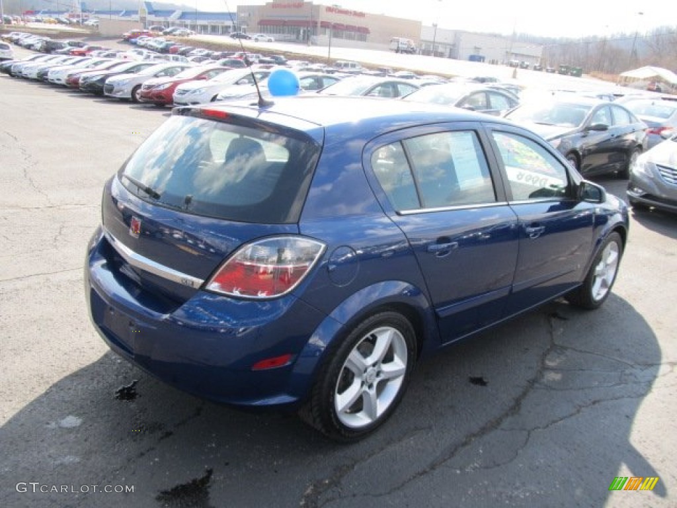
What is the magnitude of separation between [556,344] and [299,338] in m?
2.53

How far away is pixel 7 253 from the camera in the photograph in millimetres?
5125

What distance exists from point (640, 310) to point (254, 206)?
4020 millimetres

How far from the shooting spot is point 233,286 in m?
2.46

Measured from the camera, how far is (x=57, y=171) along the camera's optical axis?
340 inches

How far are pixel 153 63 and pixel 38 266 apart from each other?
21.1 metres

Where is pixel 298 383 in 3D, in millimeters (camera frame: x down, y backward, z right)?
(606, -2574, -187)

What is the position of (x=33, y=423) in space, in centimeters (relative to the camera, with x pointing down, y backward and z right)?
(88, -287, -159)

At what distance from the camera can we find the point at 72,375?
10.9 feet

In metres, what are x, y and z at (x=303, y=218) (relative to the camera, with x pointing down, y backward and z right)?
(-0.16, -2.54, -0.16)

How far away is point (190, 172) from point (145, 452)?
1.42 metres

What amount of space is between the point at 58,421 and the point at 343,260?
1.75 m

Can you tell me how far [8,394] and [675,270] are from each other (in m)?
6.44

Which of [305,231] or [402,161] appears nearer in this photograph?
[305,231]

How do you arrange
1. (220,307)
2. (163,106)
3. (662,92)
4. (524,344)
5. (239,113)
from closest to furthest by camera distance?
(220,307) → (239,113) → (524,344) → (163,106) → (662,92)

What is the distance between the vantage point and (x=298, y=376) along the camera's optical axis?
2559 mm

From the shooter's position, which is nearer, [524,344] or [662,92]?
[524,344]

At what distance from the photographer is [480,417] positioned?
10.6ft

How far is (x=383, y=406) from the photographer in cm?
304

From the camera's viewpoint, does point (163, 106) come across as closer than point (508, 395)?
No

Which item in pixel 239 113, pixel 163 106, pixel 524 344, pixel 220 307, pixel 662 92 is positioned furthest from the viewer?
pixel 662 92

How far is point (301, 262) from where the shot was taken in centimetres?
249

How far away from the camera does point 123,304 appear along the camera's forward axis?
271cm
